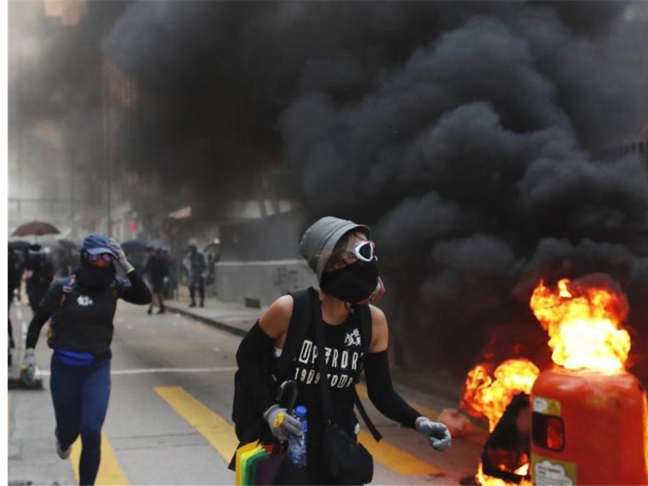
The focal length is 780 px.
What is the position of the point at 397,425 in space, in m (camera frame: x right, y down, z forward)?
(0.58, 1.43, 6.10)

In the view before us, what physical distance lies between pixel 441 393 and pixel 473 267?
1217mm

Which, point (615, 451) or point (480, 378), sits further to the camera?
point (480, 378)

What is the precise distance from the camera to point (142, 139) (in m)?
8.44

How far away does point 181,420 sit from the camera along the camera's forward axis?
20.9ft

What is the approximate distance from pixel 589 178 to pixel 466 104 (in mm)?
1692

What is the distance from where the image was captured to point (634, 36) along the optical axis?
898cm

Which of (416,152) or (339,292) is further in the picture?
(416,152)

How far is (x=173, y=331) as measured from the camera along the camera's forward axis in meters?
12.0

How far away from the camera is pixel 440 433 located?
234cm

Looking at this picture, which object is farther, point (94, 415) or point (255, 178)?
point (255, 178)

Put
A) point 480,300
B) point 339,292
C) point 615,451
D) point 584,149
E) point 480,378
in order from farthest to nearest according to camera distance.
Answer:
point 584,149, point 480,300, point 480,378, point 615,451, point 339,292

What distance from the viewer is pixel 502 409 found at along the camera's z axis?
501 cm

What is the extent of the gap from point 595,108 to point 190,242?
687 cm

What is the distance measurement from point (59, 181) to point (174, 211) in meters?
2.42

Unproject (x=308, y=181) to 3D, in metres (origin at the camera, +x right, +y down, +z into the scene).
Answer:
(-0.17, -0.69, 8.81)

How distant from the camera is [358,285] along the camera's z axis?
2315 millimetres

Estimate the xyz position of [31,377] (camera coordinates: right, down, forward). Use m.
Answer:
(-1.54, 0.71, 4.12)

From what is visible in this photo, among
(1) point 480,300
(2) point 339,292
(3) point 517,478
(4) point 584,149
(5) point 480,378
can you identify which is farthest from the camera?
(4) point 584,149

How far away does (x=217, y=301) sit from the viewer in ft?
44.0

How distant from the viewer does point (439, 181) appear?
8.22 meters

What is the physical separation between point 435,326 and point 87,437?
4634mm

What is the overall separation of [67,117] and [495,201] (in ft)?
14.3
